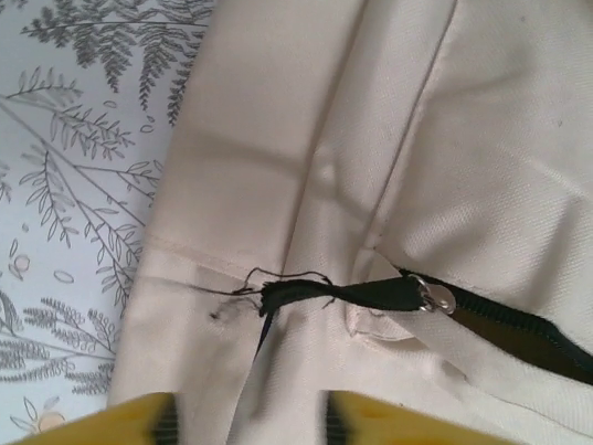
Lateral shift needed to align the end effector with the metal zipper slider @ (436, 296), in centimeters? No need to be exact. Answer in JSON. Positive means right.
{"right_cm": 6}

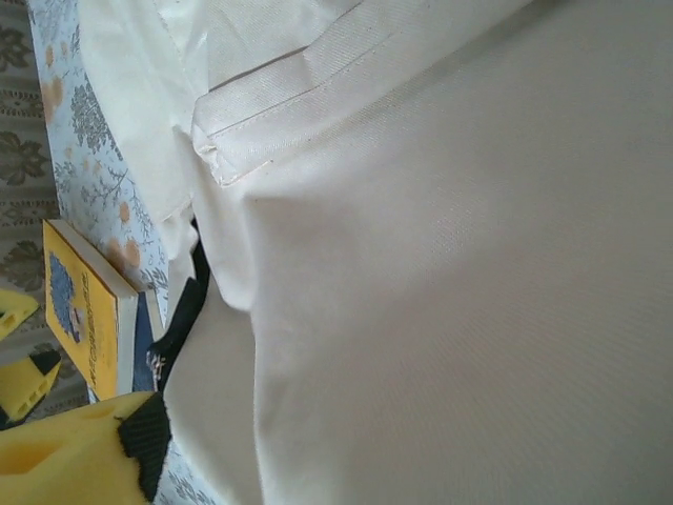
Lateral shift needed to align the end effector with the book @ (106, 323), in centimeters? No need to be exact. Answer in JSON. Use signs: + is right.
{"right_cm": -21}

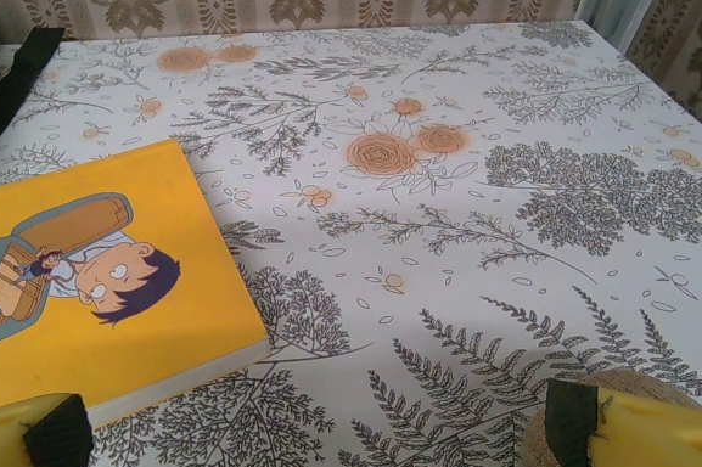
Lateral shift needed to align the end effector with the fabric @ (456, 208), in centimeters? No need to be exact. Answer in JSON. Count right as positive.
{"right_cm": 7}

